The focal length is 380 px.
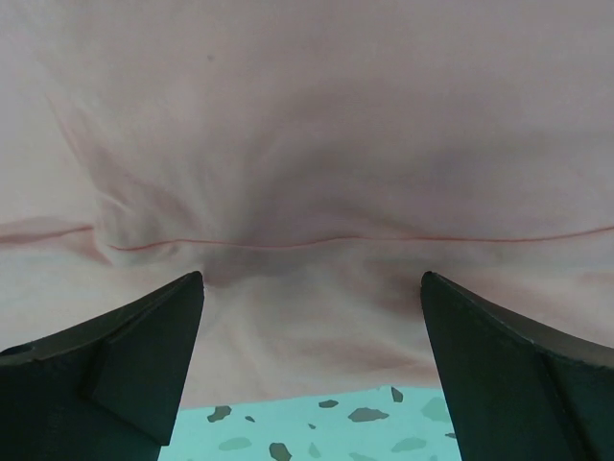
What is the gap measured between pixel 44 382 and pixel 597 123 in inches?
6.51

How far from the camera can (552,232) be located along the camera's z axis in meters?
0.145

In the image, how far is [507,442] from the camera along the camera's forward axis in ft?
0.274

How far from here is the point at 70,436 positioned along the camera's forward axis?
0.230 ft

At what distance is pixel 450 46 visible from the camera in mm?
116

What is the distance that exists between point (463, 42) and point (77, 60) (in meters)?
0.124

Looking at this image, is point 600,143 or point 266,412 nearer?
point 600,143

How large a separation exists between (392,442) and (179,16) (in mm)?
226

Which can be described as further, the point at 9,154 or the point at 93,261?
the point at 93,261

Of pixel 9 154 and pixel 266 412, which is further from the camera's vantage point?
pixel 266 412

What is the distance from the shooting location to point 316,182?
0.139m

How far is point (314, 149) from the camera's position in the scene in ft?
0.437

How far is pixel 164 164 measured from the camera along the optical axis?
0.452 ft

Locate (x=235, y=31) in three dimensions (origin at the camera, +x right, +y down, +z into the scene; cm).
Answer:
(-2.5, -6.4, 11.6)

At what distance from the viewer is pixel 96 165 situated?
0.139 m

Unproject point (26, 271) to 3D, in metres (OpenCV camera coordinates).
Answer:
(-0.127, 0.015, 0.164)

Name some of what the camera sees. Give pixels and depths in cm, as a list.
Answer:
- pink cloth (307,144): 13.2 cm
